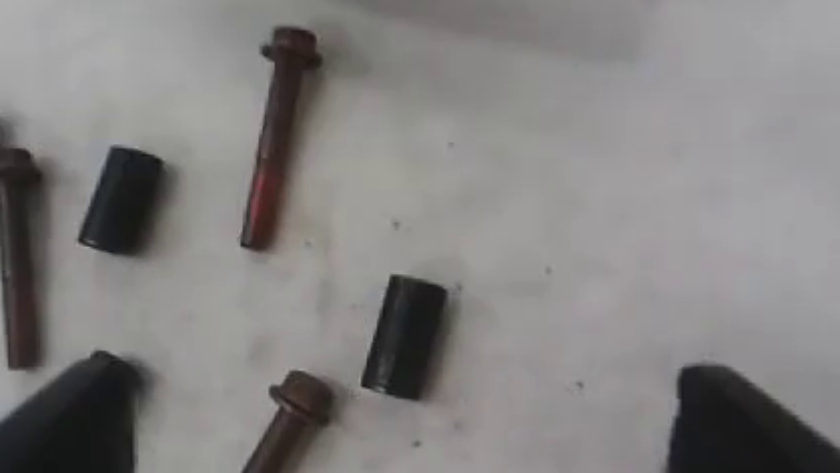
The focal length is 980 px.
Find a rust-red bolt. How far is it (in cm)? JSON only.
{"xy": [293, 51], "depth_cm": 32.0}
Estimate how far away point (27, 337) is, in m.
0.32
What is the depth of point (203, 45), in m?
0.35
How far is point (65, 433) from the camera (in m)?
0.10
